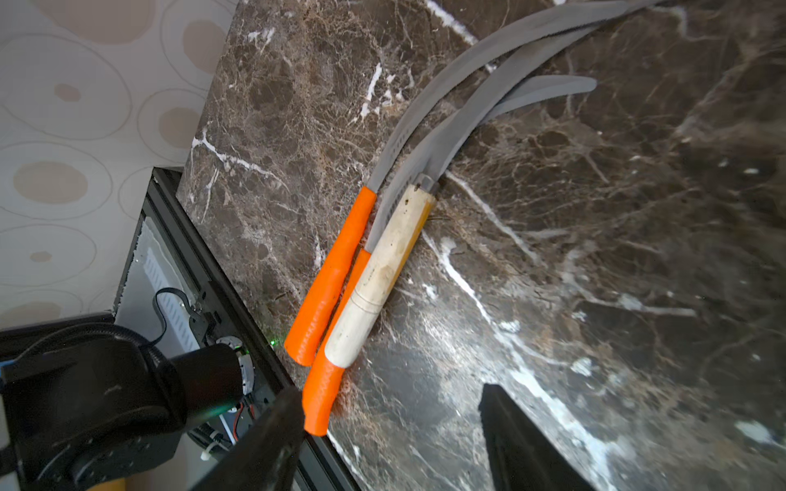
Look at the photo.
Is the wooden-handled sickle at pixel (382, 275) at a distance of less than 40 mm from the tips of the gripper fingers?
Nope

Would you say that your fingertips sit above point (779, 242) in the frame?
Nope

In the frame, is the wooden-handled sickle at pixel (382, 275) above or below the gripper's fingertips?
Above

